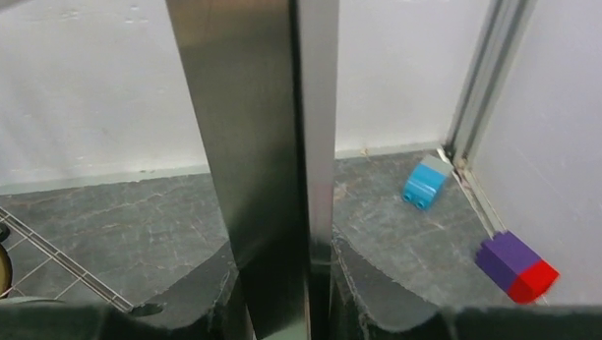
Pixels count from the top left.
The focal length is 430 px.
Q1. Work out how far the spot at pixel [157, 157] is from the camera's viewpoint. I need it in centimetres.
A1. approximately 50.5 centimetres

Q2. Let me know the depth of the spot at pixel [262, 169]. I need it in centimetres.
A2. approximately 7.6 centimetres

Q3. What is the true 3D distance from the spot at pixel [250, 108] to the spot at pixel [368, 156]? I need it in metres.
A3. approximately 0.456 metres

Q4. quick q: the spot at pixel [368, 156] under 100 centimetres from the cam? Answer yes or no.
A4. yes

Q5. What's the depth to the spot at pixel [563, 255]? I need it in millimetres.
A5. approximately 396 millimetres

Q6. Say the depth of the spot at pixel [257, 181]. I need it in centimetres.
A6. approximately 7.8 centimetres

